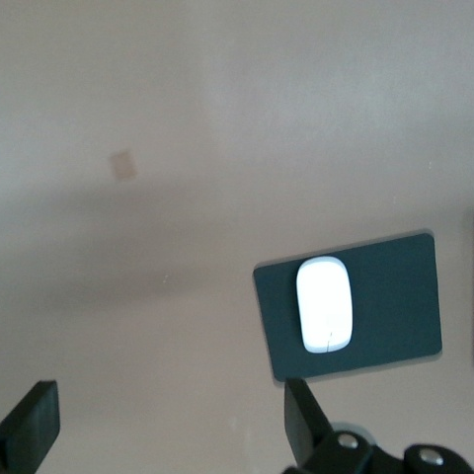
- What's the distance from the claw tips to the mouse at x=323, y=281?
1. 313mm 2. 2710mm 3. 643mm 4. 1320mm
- 1.
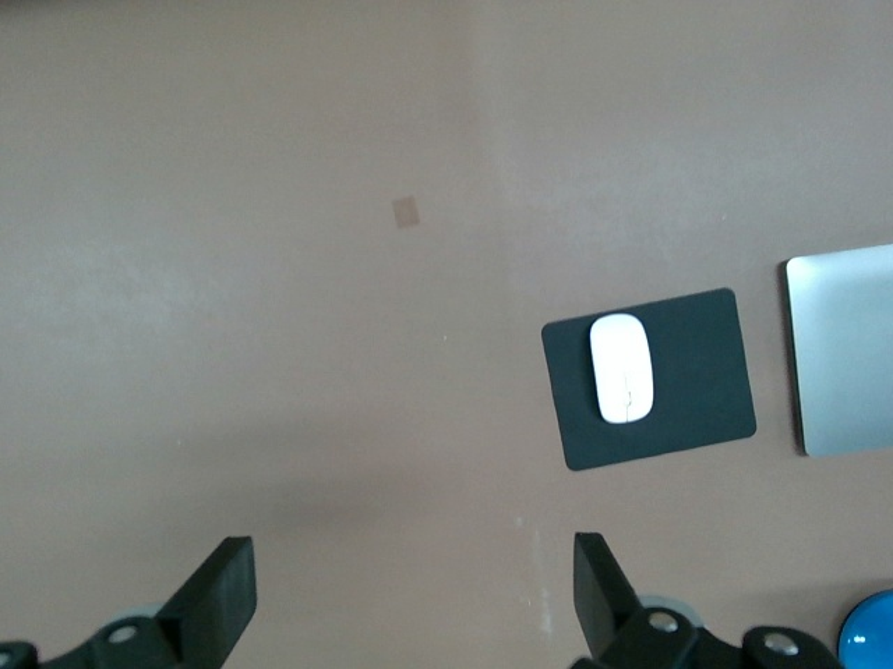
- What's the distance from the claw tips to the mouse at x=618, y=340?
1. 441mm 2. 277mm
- 1.
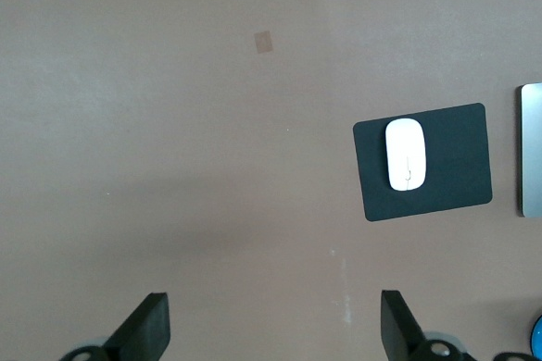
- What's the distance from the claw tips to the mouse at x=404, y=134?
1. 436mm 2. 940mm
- 1.
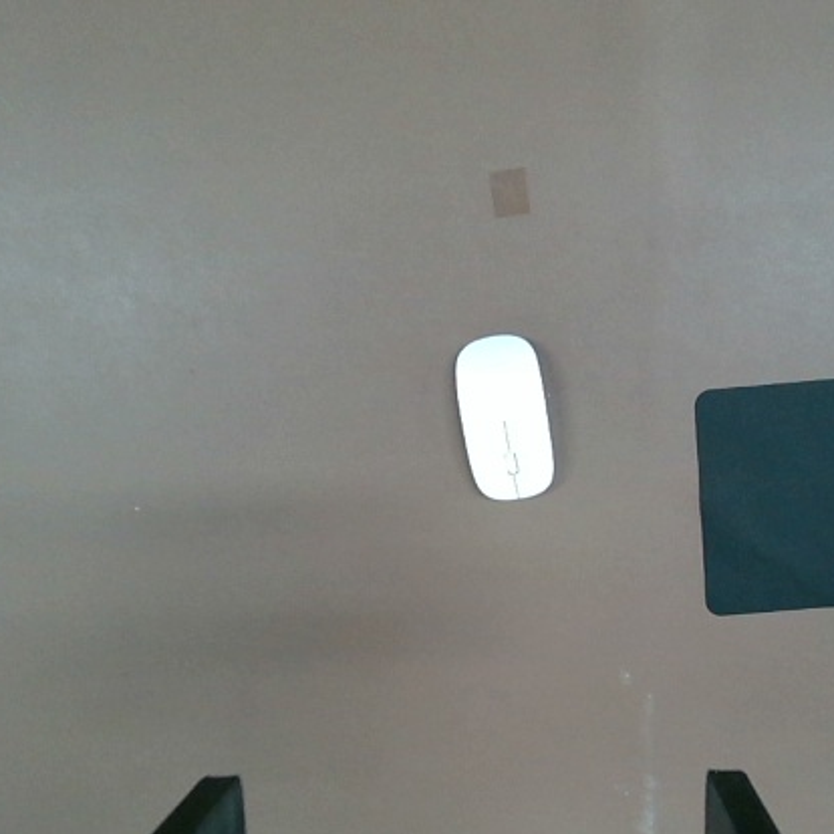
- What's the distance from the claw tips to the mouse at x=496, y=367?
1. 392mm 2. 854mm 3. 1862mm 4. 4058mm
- 1.
